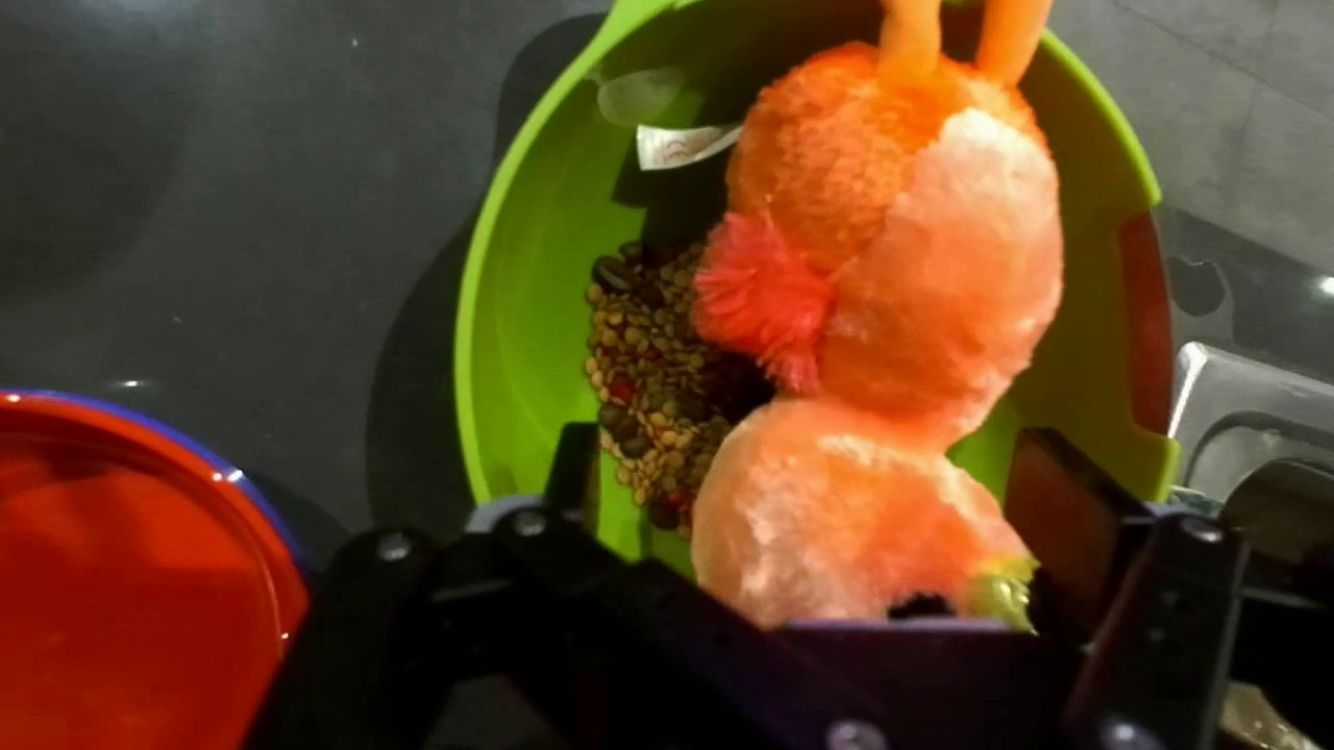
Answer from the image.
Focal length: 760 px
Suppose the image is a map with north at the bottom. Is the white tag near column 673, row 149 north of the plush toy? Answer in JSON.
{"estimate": "no"}
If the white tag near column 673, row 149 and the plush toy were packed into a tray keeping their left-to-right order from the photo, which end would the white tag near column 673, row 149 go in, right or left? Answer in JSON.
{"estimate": "left"}
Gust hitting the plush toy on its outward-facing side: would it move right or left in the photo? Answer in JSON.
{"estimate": "left"}
